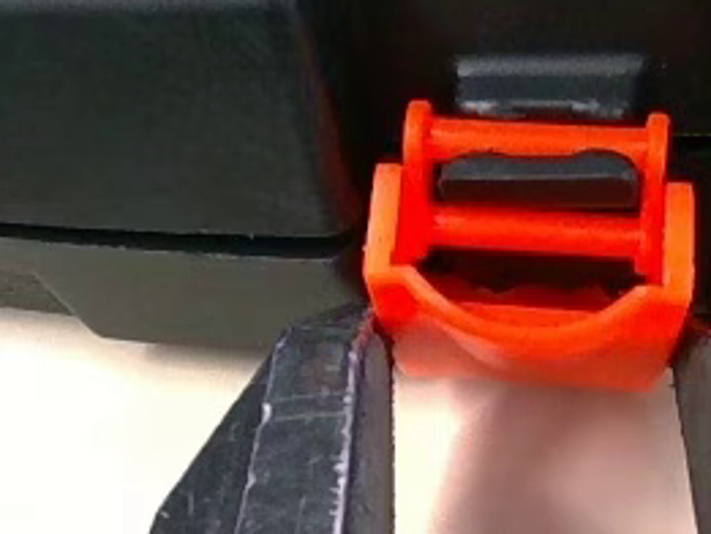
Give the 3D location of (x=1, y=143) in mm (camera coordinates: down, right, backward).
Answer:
(-11, -32, -100)

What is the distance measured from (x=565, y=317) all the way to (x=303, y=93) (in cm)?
3.1

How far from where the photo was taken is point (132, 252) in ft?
0.356

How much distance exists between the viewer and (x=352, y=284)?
0.105m

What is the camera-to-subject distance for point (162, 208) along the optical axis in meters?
0.101

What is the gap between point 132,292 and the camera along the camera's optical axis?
0.387 ft

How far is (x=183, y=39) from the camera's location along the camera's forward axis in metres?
0.085

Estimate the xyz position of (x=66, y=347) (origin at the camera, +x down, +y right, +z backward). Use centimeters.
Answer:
(1.1, -3.8, -14.5)

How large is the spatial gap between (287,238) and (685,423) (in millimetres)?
43

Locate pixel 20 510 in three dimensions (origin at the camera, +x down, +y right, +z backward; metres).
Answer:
(0.029, -0.040, -0.133)

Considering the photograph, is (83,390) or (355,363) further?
(83,390)

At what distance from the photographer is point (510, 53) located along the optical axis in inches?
3.59

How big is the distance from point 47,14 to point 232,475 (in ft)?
0.129

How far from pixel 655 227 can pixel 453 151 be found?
18 mm

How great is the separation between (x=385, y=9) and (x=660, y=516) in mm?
59

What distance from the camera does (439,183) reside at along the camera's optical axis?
0.093 m

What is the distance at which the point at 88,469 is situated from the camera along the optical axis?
134mm

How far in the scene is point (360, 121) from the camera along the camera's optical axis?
9.6cm

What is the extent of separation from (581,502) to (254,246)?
0.146 ft
